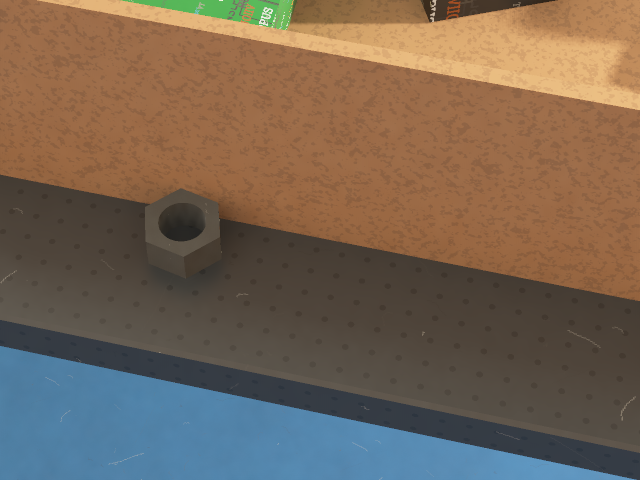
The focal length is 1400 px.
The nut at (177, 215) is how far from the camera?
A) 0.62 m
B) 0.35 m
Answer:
A) 0.62 m
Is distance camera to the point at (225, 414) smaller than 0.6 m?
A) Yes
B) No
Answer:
B) No
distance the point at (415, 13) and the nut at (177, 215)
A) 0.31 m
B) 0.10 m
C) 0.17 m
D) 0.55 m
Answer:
C) 0.17 m
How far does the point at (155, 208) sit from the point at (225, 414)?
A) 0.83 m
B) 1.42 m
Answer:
A) 0.83 m
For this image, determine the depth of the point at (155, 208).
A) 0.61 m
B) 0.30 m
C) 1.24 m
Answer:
A) 0.61 m
